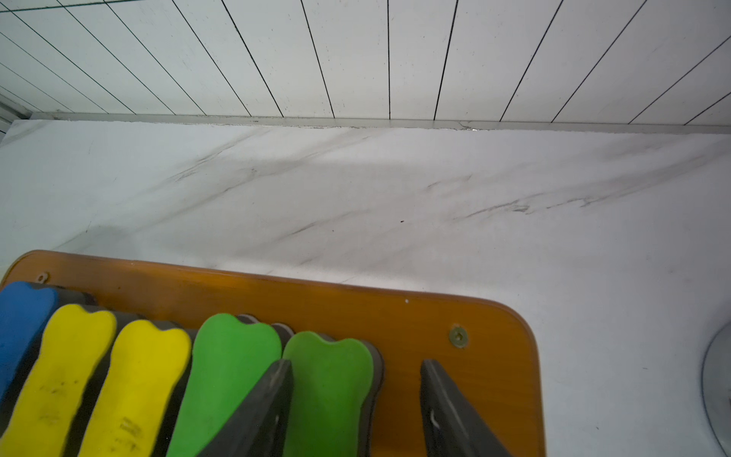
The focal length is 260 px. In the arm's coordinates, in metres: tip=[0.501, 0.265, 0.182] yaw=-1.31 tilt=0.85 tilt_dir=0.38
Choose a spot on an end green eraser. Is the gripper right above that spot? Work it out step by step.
End green eraser: pixel (332, 379)
Spot straight below the gripper: (357, 374)
Error right in the image ≈ -0.009 m
Error up in the image ≈ -0.001 m
Image right, in the arm's axes = (cos(yaw), sin(yaw)) = (cos(-1.31), sin(-1.31)) = (0.258, -0.966)
Image up, in the arm's axes = (-sin(yaw), cos(yaw)) = (0.966, 0.258)
Move = error right · image right + error up · image up = -0.009 · (0.258, -0.966) + (-0.001) · (0.966, 0.258) = (-0.003, 0.008) m
Target = tip + move = (0.501, 0.265) + (-0.003, 0.008) = (0.498, 0.273) m
Length of the move = √((-0.003)² + 0.008²) = 0.009 m
Lined up (within 0.02 m)? 0.009 < 0.02, so yes
